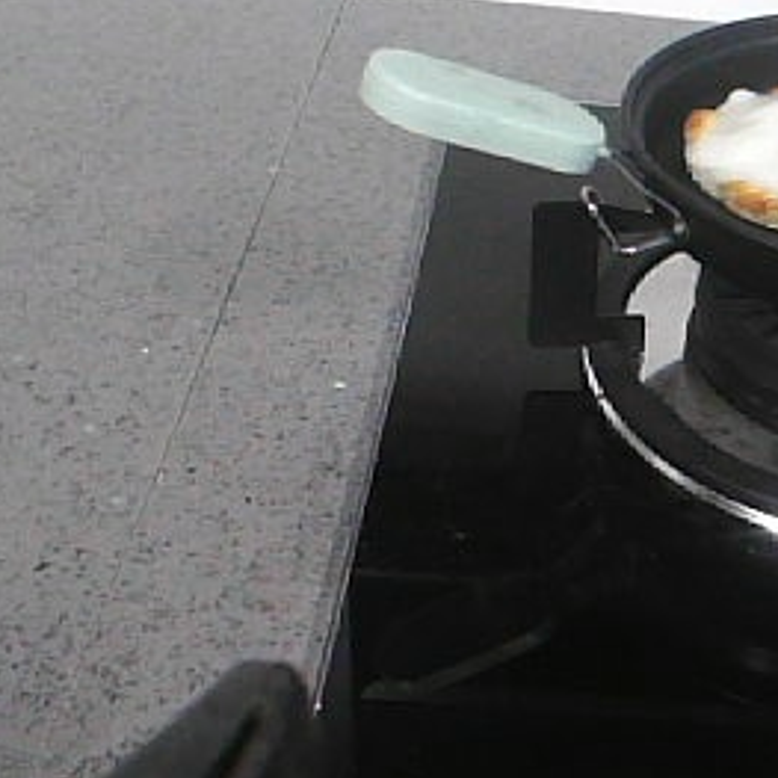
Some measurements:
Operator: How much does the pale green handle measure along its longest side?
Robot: 6.2 cm.
